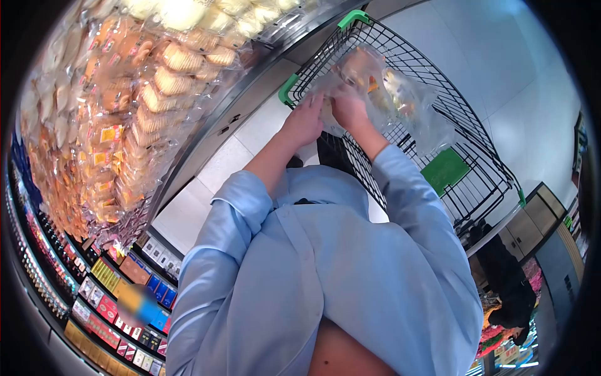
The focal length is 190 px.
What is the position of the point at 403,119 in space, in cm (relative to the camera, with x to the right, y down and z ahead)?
(38.0, -27.5, 58.8)

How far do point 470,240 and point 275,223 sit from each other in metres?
2.31

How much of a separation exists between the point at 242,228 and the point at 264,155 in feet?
0.50

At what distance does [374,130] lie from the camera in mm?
421

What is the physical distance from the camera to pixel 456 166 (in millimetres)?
575

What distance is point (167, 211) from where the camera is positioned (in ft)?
6.03

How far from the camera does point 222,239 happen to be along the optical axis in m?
0.25

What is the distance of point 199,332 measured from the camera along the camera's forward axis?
16.6 centimetres

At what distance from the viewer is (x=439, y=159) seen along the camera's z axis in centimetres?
65.4

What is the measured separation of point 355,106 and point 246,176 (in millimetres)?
324

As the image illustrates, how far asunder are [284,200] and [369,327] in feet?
0.95

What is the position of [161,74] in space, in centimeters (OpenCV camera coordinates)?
(-23.5, -20.7, 21.8)

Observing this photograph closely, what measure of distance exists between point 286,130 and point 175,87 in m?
0.25

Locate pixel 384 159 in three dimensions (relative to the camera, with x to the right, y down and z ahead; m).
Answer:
(0.187, -0.079, 0.390)

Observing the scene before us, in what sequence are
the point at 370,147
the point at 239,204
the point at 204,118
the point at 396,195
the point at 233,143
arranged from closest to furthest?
1. the point at 239,204
2. the point at 396,195
3. the point at 370,147
4. the point at 204,118
5. the point at 233,143

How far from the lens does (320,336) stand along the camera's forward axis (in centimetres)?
17.9

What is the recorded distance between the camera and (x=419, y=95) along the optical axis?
0.52 meters

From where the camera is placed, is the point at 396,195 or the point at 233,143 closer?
the point at 396,195

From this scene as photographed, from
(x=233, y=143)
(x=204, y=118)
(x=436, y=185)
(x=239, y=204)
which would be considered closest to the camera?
(x=239, y=204)

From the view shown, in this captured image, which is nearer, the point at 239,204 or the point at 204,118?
the point at 239,204

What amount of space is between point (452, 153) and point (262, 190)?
0.77 metres

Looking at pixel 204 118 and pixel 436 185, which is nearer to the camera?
pixel 204 118

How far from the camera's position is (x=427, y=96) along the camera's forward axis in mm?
497
